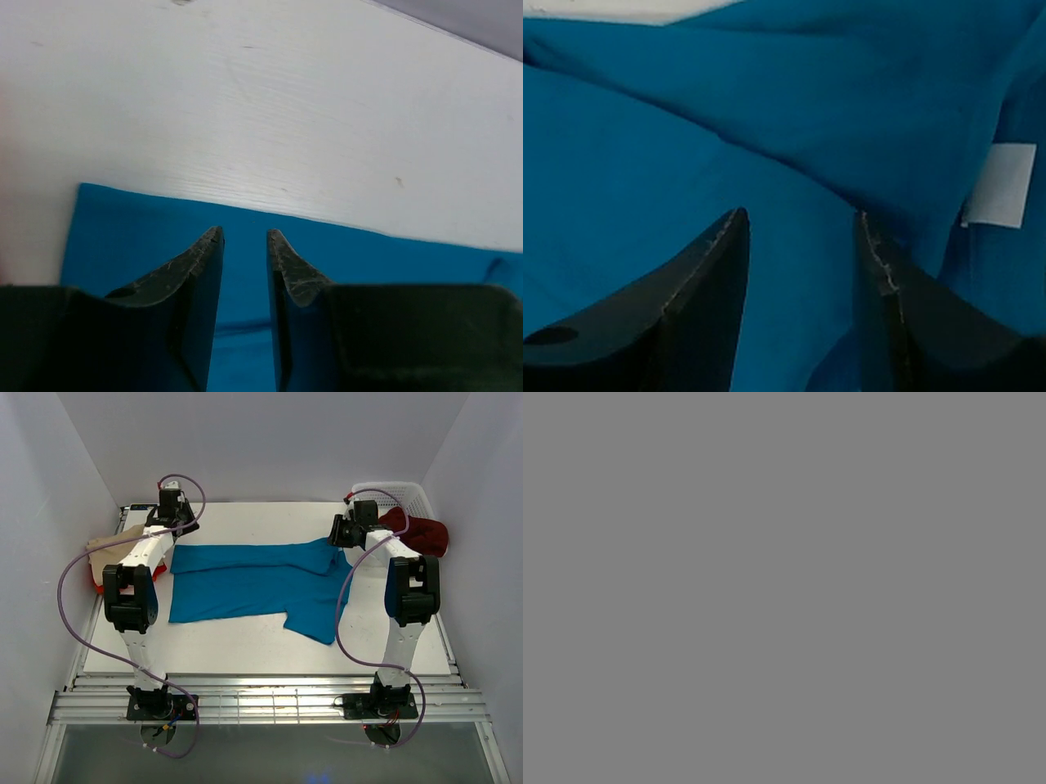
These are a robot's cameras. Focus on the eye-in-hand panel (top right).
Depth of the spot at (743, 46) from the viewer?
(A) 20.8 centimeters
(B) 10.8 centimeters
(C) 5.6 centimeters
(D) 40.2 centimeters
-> A
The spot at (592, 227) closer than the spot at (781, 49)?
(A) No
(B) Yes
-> A
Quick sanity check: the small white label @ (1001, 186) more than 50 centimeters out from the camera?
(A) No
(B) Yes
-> A
